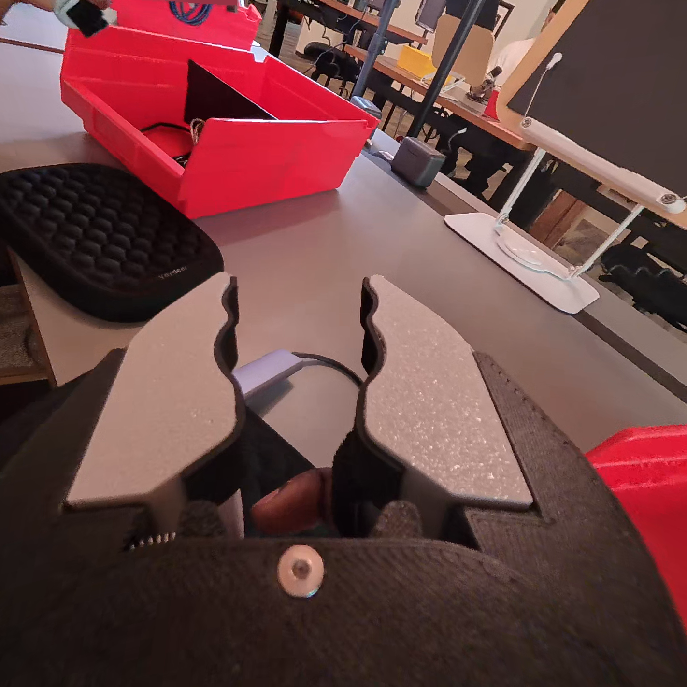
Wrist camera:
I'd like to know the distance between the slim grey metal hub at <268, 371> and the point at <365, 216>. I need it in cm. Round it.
Best guess: 34 cm.
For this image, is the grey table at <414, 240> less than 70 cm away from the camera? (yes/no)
Yes
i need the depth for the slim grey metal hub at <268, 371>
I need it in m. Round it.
About 0.24 m.
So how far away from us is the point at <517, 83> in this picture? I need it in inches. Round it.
Maybe 21 in.
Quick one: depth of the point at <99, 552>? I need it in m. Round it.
It's roughly 0.05 m from the lens.
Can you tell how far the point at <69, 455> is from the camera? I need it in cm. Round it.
Maybe 7 cm.
